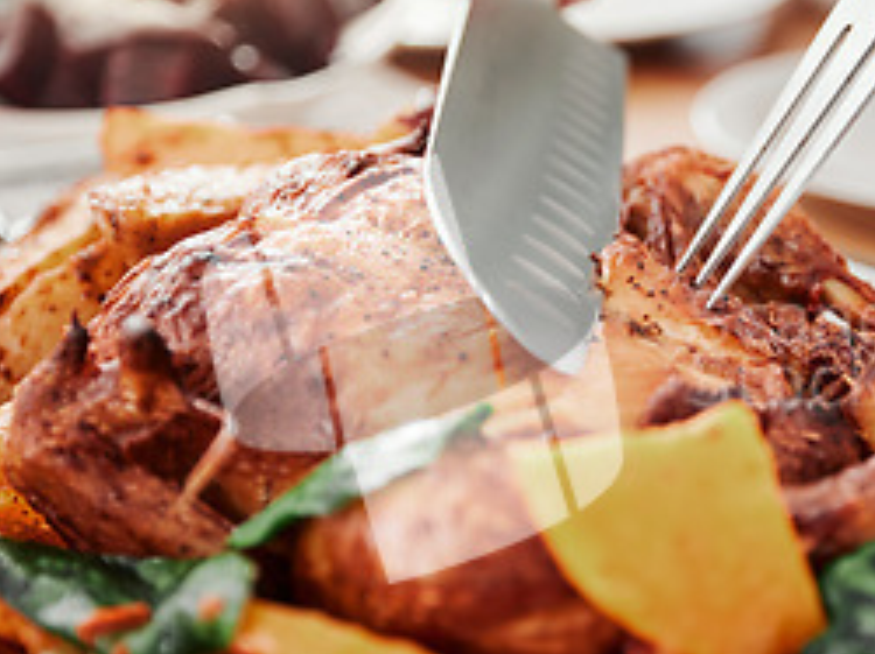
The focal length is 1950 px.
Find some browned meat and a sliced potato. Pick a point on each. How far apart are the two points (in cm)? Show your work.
Browned meat: pixel (428, 347), depth ≈ 44.2 cm
Sliced potato: pixel (215, 141), depth ≈ 59.1 cm
Offset in the image plane ≈ 10.0 cm
Depth offset = 59.1 - 44.2 = 14.9 cm
Total distance = √(offset in the image plane² + depth offset²) = √(10.0² + 14.9²) = 17.9 cm
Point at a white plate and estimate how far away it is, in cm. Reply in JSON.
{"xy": [236, 103], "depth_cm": 79.4}
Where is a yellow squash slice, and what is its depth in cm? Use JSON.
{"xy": [680, 536], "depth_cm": 38.5}
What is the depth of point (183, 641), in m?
0.397
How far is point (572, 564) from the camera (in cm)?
38.7
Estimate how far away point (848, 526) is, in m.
0.408
